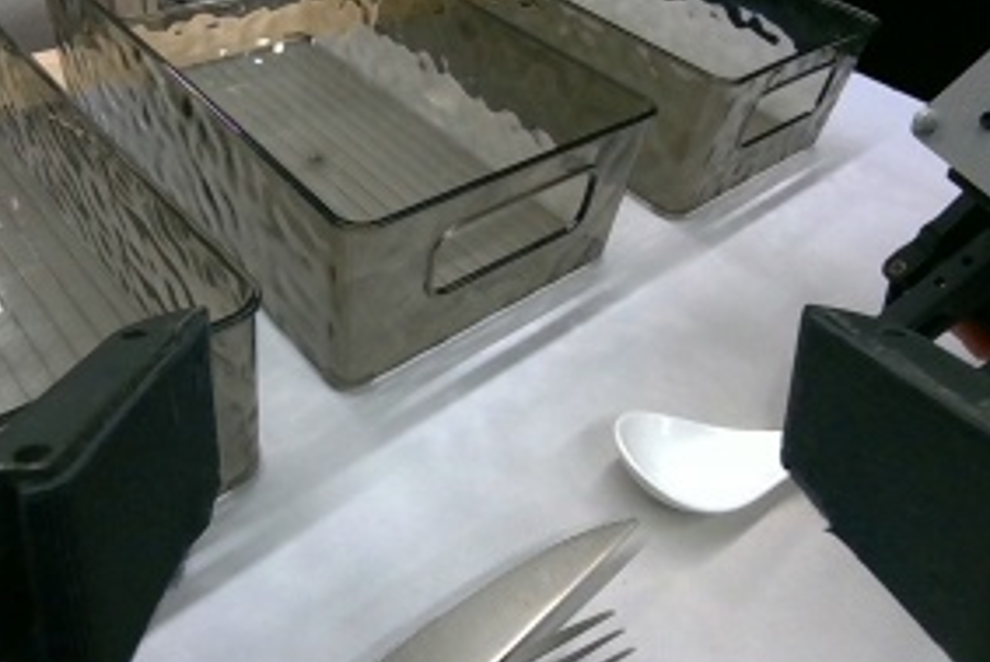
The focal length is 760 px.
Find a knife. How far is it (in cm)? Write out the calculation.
Position in the image: (519, 607)
Opposite edges: (476, 594), (519, 649)
Span in the image = sqrt((519 - 476)**2 + (649 - 594)**2) = 70 px
Physical span ~ 1.9 cm
Depth = focal length * physical span / span in the image = 760 * 1.9 / 70 = 20.6 cm
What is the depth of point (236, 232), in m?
0.290
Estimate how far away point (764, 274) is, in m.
0.356
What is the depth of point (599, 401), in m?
0.287
